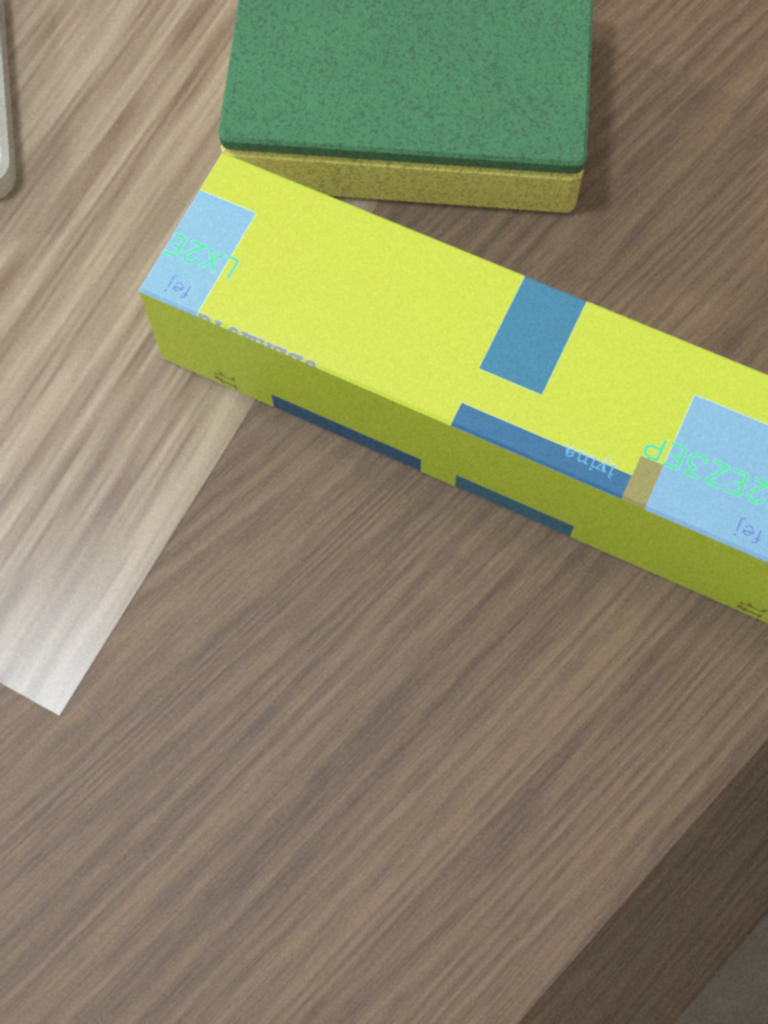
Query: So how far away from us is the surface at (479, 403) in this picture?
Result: 14 inches
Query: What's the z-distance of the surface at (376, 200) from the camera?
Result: 16 inches
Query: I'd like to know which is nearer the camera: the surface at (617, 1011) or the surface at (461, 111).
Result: the surface at (461, 111)
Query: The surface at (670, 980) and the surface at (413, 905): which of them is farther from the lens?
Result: the surface at (670, 980)
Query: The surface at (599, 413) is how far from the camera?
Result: 14 inches
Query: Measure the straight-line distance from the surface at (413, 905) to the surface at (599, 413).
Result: 5 inches
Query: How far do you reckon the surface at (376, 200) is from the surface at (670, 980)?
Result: 31 inches
